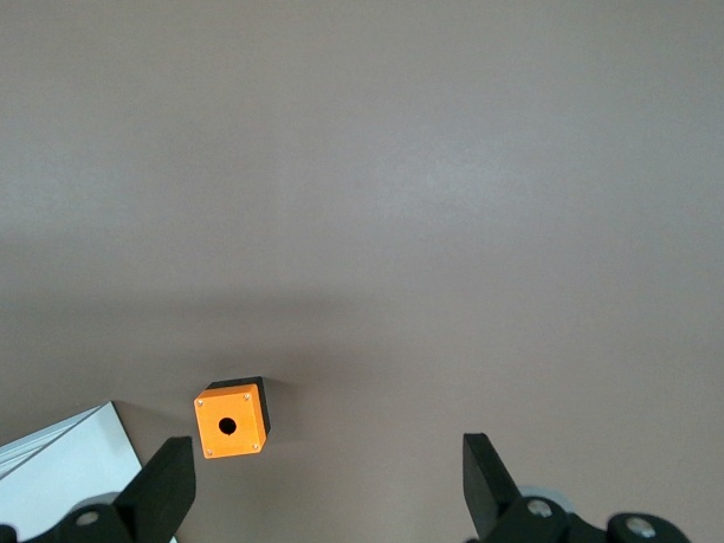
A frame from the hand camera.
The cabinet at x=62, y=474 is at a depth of 48.6 cm.
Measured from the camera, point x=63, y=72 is 57.6 cm away.
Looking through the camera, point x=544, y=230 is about 58.9 cm away.
